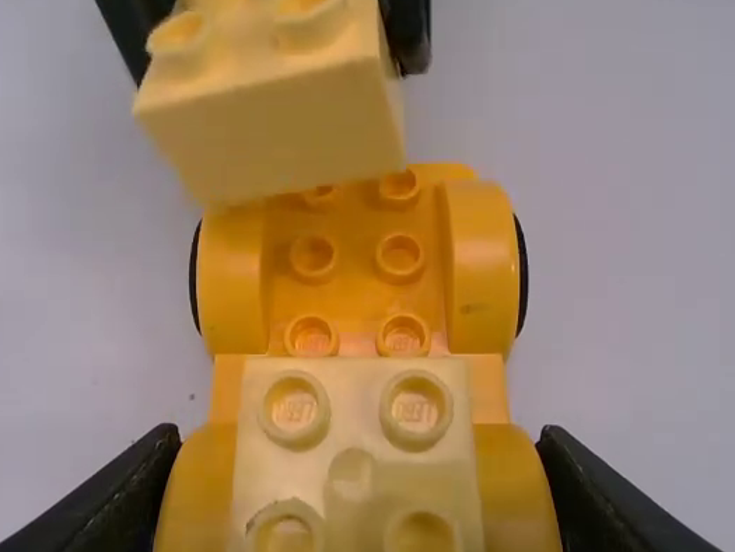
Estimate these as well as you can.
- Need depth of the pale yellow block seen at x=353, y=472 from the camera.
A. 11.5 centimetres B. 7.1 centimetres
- B
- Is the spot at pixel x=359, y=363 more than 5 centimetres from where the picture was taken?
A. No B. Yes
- B
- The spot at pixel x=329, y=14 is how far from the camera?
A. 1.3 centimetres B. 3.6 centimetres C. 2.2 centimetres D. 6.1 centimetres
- D
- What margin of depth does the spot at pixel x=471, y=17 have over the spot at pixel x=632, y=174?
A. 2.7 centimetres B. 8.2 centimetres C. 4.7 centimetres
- A
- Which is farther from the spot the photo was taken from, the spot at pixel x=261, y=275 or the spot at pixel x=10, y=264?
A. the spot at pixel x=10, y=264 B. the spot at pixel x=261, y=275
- A
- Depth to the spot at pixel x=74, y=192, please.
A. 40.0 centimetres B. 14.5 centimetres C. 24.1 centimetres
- B
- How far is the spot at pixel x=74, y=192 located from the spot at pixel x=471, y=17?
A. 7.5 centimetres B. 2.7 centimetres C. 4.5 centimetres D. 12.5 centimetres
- D
